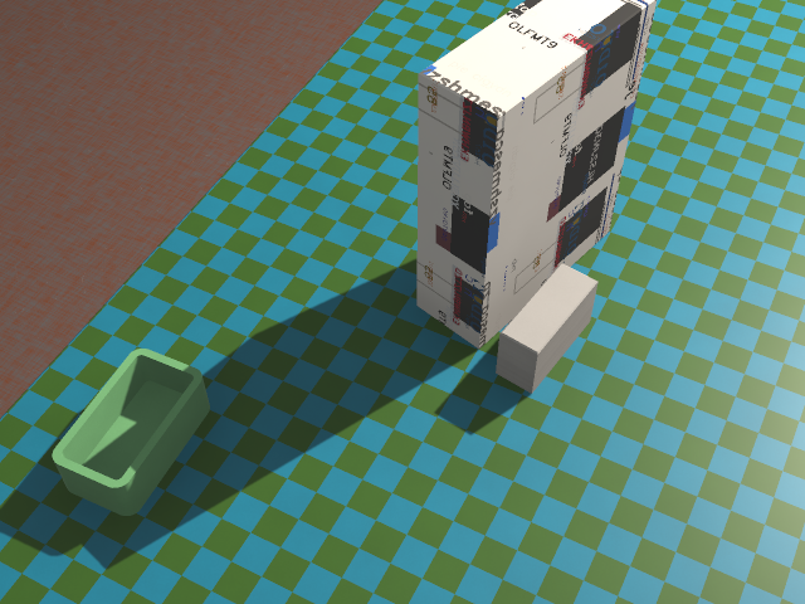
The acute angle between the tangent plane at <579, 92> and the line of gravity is 0°.
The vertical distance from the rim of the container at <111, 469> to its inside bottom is 2.2 centimetres.
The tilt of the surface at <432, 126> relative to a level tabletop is 90°.
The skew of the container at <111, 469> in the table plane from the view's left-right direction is 65°.
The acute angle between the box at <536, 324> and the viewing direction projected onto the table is 37°.
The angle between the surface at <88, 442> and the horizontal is 89°.
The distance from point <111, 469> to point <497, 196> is 22.8 centimetres.
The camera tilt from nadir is 40°.
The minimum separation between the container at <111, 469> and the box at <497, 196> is 12.5 centimetres.
